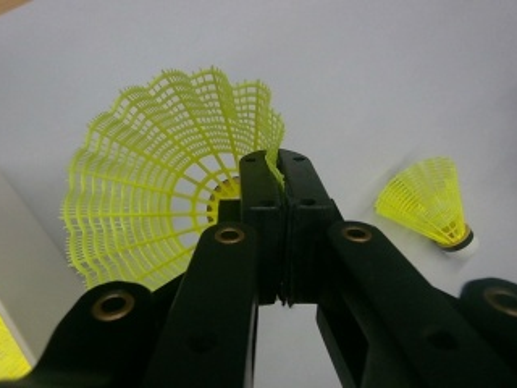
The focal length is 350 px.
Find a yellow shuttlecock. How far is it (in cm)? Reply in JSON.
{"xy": [403, 201], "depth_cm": 29.1}
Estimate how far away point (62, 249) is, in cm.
24.2
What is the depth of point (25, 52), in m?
0.28
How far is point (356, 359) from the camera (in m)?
0.07
